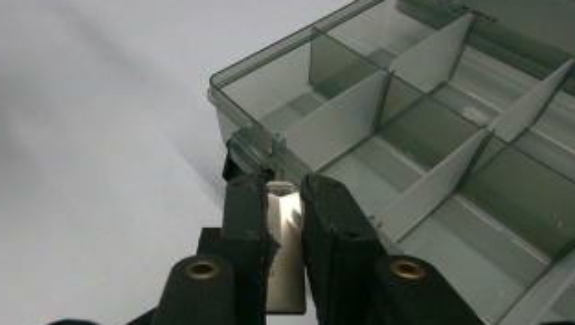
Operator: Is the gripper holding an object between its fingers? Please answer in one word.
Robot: Yes
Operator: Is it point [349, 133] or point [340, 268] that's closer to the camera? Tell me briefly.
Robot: Point [340, 268] is the nearer one.
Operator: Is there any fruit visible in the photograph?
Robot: No, there is no fruit visible in the photograph.
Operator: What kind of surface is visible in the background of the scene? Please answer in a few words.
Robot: A plain, light-coloured surface
